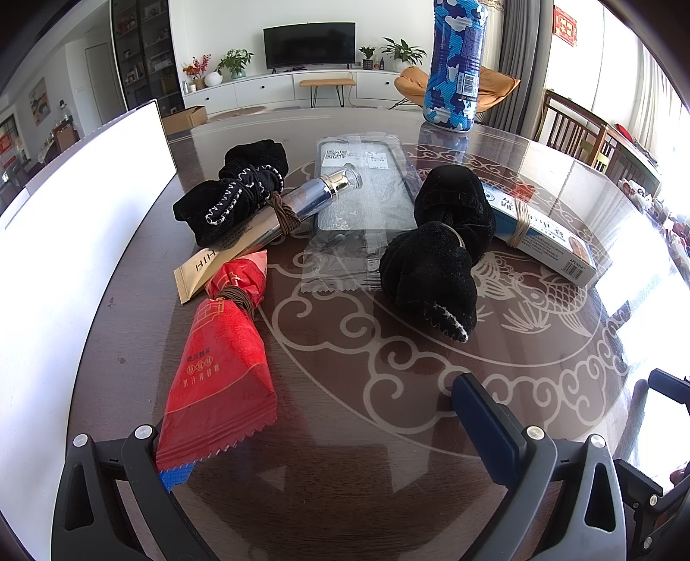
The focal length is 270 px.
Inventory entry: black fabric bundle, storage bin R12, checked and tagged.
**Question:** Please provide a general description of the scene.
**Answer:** Several small items, including a red packet, bundled black fabric and a banded box, rest on a glossy dark brown table with decorative scrollwork. Black gripper jaws are visible at the lower edge of the view. Behind the table is a bright living room with a television, a white cabinet and potted plants.

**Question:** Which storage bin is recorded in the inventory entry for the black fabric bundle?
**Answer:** Bin R12

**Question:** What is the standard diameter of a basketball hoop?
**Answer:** 18 inches, or about 46 centimetres.

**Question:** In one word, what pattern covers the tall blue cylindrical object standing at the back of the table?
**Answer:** Camouflage

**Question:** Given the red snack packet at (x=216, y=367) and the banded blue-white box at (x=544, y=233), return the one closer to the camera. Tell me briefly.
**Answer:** The nearer one is the red snack packet.

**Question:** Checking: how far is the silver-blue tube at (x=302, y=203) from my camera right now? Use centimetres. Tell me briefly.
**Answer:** The camera is 15.4cm from the silver-blue tube at (x=302, y=203).

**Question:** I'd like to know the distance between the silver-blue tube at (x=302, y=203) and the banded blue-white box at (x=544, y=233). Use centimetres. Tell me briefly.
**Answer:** Close to 17.2cm.

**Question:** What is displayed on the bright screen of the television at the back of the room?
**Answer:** Nothing; the screen is dark.

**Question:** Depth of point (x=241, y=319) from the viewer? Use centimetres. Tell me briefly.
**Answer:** 8.8cm.

